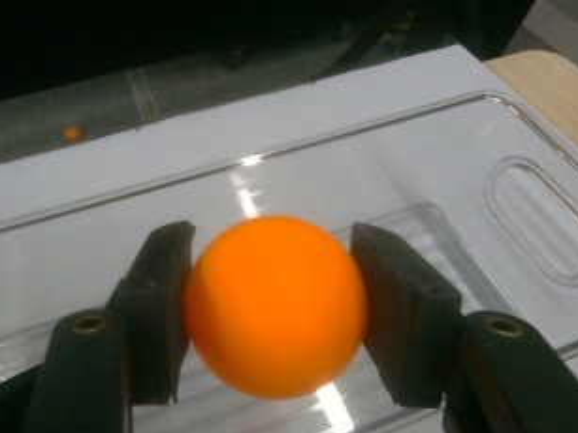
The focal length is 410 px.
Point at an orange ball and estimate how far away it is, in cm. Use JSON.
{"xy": [240, 315], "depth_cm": 7.5}
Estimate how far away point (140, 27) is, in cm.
109.9
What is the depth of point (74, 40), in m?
1.07
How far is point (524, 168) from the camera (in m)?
0.17
